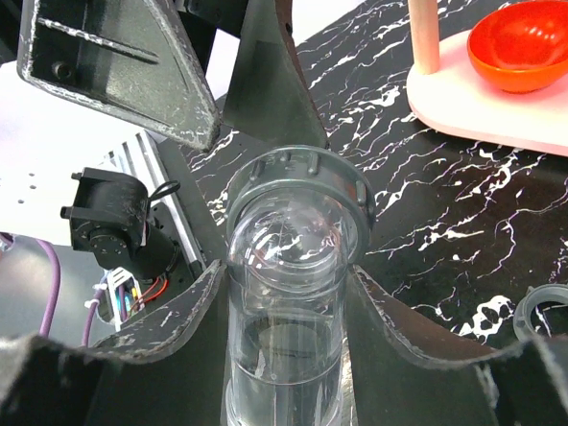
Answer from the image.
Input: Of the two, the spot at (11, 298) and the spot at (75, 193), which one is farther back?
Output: The spot at (11, 298)
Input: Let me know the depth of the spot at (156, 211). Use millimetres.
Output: 554 mm
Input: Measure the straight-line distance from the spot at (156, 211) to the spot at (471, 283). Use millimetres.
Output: 423 mm
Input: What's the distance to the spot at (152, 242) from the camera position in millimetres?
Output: 442 mm
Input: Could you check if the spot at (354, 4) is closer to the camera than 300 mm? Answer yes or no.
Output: No
